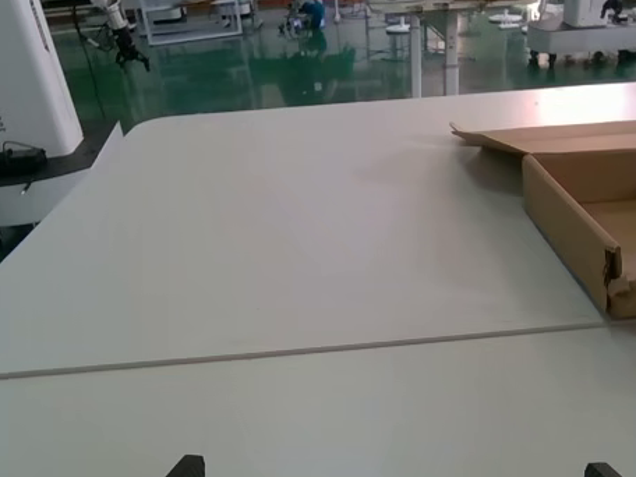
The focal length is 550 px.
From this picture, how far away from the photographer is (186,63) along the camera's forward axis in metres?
4.585

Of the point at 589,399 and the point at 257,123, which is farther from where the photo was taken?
the point at 257,123

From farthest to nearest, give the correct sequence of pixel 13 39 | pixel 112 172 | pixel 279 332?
pixel 13 39 → pixel 112 172 → pixel 279 332

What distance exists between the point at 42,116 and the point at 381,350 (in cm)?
202.1

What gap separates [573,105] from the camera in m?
0.799

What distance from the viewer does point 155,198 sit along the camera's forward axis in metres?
0.620

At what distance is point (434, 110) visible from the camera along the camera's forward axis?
814mm

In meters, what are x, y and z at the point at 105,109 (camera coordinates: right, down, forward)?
(-1.333, -0.813, 3.549)

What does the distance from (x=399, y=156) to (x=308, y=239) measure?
21.6cm

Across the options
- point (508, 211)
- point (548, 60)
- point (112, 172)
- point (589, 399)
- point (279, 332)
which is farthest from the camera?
point (548, 60)

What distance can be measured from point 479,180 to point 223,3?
201.84 inches

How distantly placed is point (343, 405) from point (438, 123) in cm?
53.0

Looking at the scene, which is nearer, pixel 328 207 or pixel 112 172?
pixel 328 207

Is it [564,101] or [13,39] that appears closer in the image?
[564,101]

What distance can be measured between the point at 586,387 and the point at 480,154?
386 mm

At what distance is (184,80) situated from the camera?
408.4cm

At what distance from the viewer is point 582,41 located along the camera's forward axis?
3.617 m

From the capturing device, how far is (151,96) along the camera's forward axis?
375.2cm

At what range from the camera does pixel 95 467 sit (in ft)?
1.019

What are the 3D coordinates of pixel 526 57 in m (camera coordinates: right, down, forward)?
(1.578, -1.368, 4.015)

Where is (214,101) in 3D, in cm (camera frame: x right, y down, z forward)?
(-66.2, -88.4, 358.2)

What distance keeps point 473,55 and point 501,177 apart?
4015 millimetres

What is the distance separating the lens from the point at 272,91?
12.121ft
